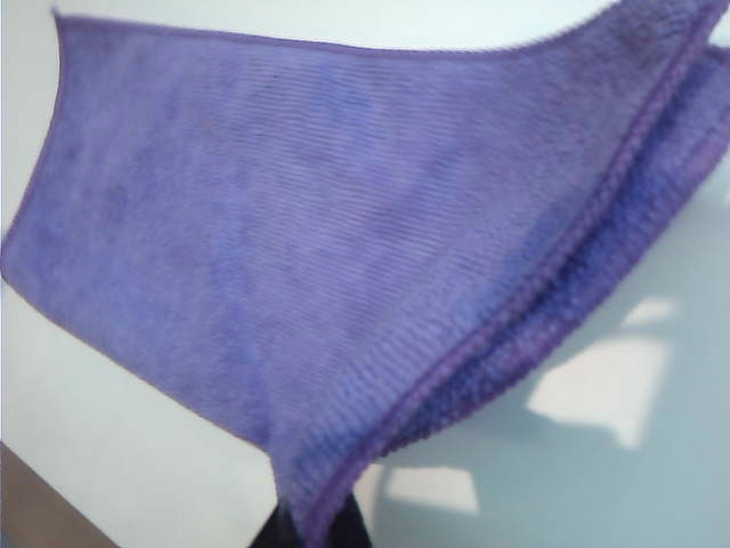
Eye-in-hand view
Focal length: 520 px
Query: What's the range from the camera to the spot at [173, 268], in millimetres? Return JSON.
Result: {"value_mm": 213}
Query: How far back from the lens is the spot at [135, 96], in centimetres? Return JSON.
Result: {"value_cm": 25.1}
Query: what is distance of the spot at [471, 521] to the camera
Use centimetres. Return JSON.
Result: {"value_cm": 16.2}
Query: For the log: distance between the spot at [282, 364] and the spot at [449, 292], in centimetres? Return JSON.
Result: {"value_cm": 7.3}
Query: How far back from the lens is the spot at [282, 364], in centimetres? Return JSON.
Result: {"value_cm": 18.3}
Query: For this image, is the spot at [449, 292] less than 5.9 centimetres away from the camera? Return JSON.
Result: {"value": false}
